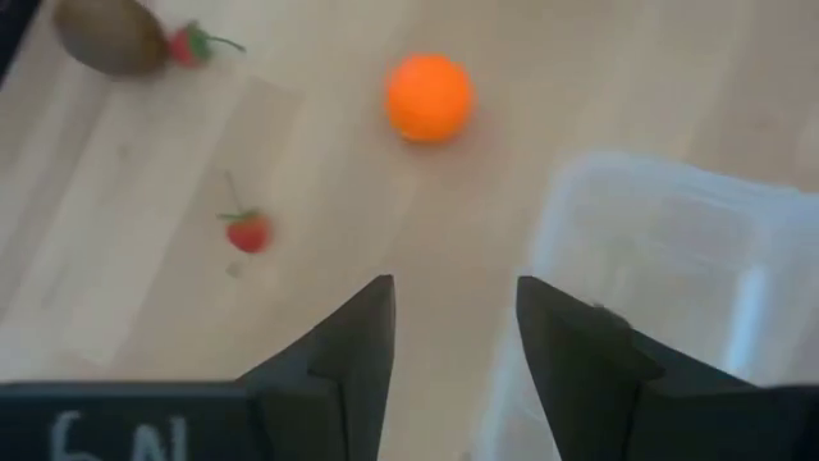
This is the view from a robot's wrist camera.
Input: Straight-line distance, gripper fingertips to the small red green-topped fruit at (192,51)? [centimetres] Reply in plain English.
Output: Around 27.4 cm, I'd say.
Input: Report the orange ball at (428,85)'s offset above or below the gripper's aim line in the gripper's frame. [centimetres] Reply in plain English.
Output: You'd move 4.8 cm up.
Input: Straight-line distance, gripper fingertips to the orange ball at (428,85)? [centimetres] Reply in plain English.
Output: Around 16.1 cm, I'd say.
